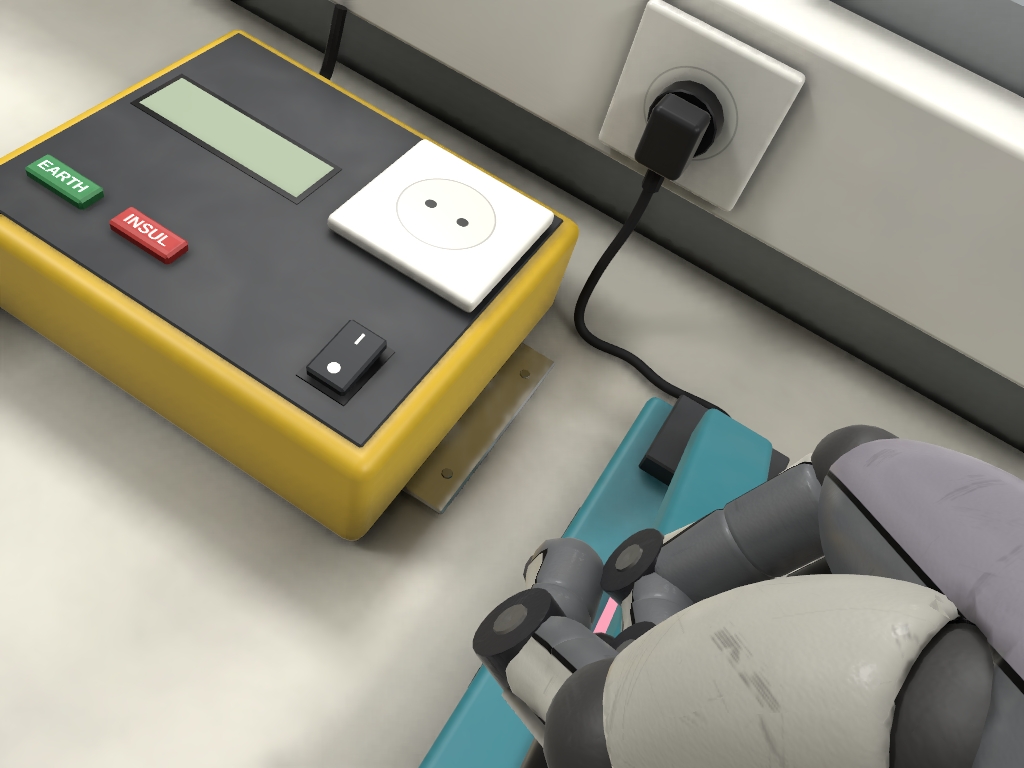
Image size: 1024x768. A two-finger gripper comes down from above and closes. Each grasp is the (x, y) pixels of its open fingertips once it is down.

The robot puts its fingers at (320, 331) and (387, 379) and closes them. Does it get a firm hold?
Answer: Yes

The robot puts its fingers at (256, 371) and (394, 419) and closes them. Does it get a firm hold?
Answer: No

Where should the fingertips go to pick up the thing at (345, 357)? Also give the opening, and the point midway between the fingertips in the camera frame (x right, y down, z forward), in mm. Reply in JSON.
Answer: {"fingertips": [[307, 337], [386, 389]], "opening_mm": 43, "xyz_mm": [-71, -9, 362]}

